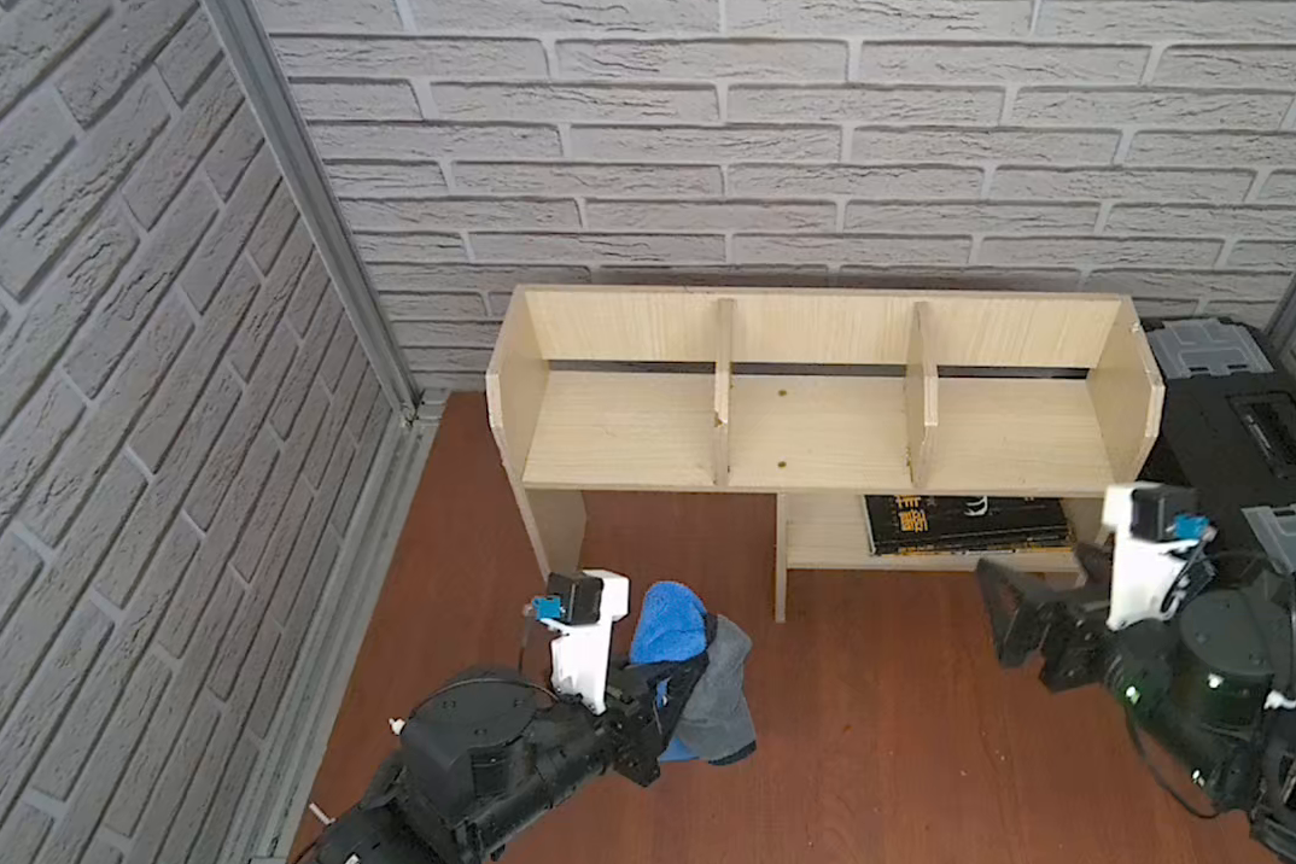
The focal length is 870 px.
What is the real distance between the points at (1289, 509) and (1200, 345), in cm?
25.2
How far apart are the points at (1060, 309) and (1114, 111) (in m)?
0.292
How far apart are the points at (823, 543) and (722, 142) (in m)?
0.460
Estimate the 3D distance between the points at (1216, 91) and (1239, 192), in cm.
14.3
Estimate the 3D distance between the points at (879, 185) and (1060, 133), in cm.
20.6
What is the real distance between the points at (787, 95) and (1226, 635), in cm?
72.0
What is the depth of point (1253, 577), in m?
0.848
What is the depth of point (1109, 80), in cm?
91.5
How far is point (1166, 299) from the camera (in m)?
1.151
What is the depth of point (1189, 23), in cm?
87.5
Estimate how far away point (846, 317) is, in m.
0.833
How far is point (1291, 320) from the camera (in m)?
1.122
